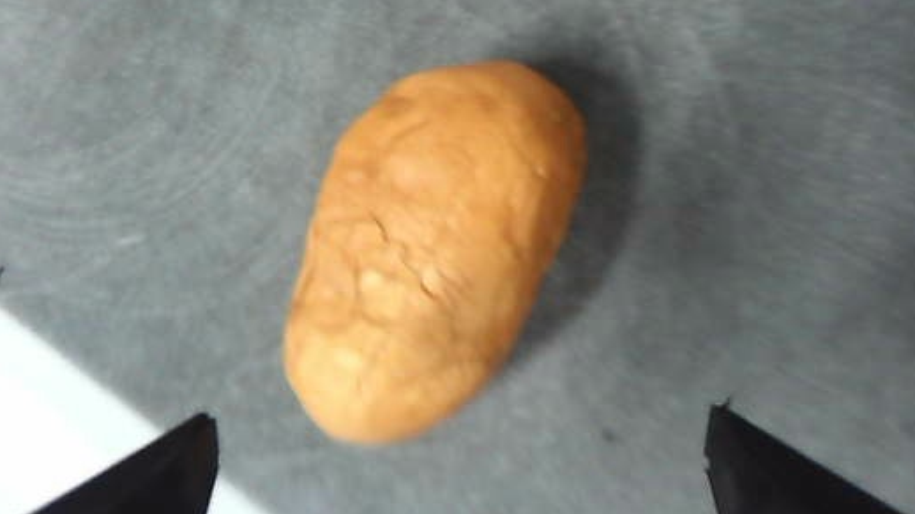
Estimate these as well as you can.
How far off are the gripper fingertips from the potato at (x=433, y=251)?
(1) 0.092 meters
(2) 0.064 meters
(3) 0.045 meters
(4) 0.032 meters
3
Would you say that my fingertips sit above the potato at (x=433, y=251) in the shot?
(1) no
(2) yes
1
